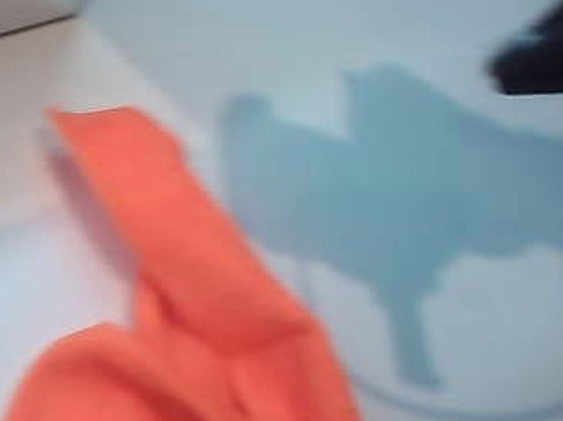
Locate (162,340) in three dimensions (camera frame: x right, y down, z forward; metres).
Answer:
(-0.049, 0.054, 0.348)

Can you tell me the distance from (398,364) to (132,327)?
13.4 cm

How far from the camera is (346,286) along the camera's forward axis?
42.2 centimetres

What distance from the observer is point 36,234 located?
1.204 ft

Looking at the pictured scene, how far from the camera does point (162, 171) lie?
1.182 feet

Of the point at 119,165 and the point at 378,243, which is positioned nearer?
the point at 119,165

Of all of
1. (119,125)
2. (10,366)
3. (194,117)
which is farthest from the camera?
(194,117)

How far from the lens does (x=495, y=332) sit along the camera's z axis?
0.445m

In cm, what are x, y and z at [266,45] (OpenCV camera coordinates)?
(-0.9, -9.3, 48.8)

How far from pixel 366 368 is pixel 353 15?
0.760 ft

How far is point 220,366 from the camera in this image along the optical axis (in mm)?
358

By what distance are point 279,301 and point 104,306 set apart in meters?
0.079

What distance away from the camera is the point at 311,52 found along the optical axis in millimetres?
499

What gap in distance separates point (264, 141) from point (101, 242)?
0.114m

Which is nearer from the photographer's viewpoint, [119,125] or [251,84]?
[119,125]

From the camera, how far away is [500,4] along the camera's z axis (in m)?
0.596

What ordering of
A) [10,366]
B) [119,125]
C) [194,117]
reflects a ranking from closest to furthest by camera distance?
1. [10,366]
2. [119,125]
3. [194,117]

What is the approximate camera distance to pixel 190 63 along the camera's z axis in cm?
45.7

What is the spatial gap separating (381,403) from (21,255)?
0.179m

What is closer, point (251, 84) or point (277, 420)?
point (277, 420)

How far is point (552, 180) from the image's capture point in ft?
1.717

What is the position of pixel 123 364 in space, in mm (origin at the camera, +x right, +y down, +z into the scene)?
(-59, 58, 312)

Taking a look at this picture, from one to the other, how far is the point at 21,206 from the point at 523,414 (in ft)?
0.857
